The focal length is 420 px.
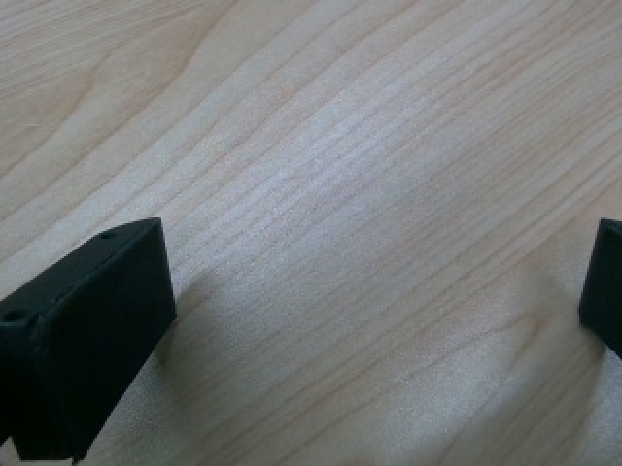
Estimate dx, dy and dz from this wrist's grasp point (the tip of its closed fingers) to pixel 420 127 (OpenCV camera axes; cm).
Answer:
(1.2, -3.7, 0.2)

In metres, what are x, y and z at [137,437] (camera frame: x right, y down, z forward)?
(-0.035, 0.042, 0.088)

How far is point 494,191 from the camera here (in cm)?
10.5

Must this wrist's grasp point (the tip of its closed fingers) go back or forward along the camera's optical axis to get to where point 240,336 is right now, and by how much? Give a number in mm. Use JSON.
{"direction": "back", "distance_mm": 18}

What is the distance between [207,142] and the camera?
0.382ft

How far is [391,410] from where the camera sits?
0.086 m

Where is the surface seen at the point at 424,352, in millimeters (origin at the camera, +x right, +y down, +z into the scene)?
(25, 26, 90)

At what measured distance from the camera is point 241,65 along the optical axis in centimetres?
12.7

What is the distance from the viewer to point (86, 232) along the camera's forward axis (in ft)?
0.353

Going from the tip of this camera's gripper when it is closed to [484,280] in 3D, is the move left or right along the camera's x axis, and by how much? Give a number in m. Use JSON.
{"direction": "right", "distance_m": 0.023}

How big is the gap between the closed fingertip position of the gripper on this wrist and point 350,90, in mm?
50

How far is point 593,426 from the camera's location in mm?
82

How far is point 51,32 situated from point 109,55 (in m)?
0.023

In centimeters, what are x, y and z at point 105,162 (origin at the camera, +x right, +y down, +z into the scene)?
(-5.4, -1.9, 11.6)

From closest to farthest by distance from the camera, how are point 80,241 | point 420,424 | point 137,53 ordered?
point 420,424, point 80,241, point 137,53

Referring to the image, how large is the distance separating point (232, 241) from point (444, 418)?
0.062 metres

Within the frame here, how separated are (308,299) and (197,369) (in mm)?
28

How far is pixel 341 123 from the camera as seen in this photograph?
0.116 m

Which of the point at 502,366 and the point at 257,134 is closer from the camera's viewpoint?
the point at 502,366

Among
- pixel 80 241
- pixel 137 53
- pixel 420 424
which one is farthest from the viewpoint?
pixel 137 53

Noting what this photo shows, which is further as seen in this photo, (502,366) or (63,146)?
(63,146)

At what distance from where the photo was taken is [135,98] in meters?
0.124

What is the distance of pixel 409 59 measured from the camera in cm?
12.5

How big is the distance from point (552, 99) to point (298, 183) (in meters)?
0.077

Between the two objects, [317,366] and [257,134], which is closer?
[317,366]

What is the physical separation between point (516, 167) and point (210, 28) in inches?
3.98

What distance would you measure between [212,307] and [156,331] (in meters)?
0.018
